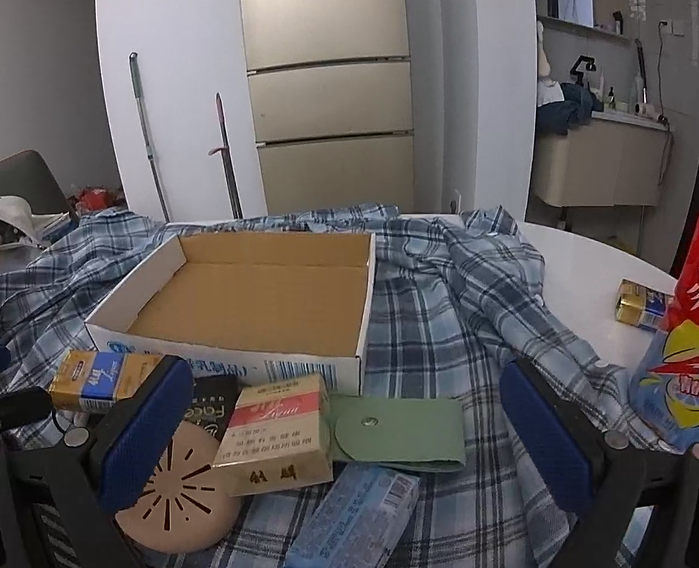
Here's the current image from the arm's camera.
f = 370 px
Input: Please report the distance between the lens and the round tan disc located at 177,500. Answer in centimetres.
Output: It's about 16.1 centimetres away.
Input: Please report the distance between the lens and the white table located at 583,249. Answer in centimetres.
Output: It's about 40.6 centimetres away.
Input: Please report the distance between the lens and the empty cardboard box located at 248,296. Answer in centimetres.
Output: It's about 35.8 centimetres away.
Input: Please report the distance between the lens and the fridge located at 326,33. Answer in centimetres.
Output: It's about 92.0 centimetres away.
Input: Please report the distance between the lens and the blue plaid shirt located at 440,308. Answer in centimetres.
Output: It's about 31.8 centimetres away.
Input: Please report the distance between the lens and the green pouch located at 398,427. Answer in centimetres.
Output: It's about 20.8 centimetres away.
